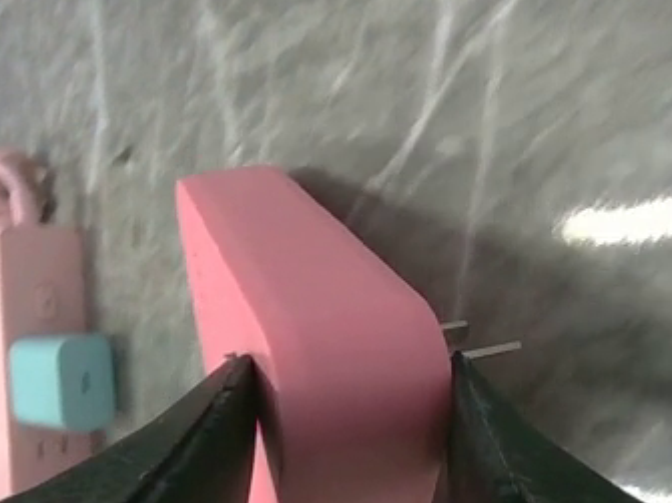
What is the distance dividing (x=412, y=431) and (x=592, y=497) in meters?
0.055

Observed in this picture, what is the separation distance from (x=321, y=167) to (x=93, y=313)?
8.34 inches

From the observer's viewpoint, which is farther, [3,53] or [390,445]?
[3,53]

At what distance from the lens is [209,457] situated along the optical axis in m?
0.105

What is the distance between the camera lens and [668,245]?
0.142 meters

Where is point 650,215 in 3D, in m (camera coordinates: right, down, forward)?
(0.059, -0.007, 0.145)

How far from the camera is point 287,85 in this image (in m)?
0.247

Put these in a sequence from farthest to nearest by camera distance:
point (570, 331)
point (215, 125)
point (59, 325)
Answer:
point (59, 325) → point (215, 125) → point (570, 331)

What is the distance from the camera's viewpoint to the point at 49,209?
1.486 ft

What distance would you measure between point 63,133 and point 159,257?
142 millimetres

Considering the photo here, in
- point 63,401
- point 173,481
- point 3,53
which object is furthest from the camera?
point 3,53

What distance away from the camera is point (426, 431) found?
0.135 meters

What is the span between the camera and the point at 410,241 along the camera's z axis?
20.2 cm

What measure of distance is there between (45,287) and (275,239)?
25.4 cm

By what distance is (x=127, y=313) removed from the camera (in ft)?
1.188

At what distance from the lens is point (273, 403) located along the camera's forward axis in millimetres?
130

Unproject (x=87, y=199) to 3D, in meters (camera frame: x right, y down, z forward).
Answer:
(-0.124, -0.026, 0.402)

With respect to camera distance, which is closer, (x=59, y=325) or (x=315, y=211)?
(x=315, y=211)

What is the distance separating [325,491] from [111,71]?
0.282 meters

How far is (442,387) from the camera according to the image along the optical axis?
0.133m

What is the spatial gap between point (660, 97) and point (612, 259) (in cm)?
3.2

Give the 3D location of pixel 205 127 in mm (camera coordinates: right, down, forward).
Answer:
(-47, -45, 293)

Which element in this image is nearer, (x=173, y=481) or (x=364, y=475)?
(x=173, y=481)
